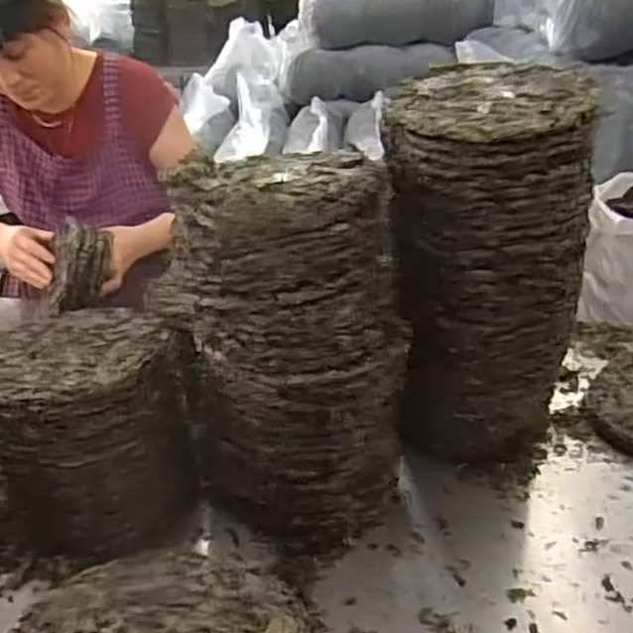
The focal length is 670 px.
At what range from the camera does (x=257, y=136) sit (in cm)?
218.1

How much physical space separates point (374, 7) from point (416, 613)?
247.9cm

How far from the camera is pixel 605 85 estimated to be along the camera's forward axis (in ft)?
5.99

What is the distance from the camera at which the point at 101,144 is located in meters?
1.20

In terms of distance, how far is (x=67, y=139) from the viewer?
3.908ft

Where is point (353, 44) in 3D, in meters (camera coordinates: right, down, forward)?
(0.144, -1.079, 2.723)

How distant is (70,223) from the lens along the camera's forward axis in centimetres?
100.6

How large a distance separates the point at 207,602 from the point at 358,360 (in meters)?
0.28

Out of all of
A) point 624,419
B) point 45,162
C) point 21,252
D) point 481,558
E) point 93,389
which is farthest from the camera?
point 45,162

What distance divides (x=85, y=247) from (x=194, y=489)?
0.41m

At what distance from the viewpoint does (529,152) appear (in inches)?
23.76

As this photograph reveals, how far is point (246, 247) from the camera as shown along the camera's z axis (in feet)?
1.90

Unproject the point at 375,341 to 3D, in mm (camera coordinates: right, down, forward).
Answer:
(55, 24, 634)

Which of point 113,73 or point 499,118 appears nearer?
point 499,118

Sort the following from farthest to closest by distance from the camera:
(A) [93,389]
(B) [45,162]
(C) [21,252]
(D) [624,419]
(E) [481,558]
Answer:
(B) [45,162] > (C) [21,252] > (D) [624,419] > (E) [481,558] > (A) [93,389]

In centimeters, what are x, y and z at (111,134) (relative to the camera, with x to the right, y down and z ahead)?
(-36.5, -32.2, 119.4)

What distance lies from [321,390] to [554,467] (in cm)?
39.9

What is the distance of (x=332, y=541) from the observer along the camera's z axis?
73.4 cm

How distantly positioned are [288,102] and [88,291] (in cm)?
190.9

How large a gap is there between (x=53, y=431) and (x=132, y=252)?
56.4cm

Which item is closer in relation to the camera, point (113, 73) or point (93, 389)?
point (93, 389)

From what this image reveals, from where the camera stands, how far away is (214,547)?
71.5cm

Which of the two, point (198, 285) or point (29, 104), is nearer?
point (198, 285)
